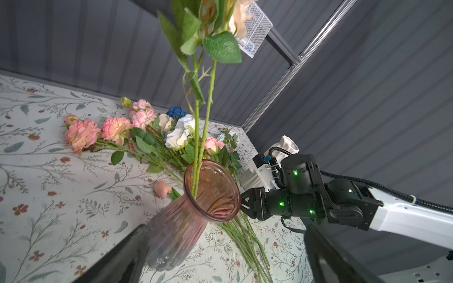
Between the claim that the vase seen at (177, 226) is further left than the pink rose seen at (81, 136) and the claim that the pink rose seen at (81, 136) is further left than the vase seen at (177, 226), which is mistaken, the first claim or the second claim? the first claim
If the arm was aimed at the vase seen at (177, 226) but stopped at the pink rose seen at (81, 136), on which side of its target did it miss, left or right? left
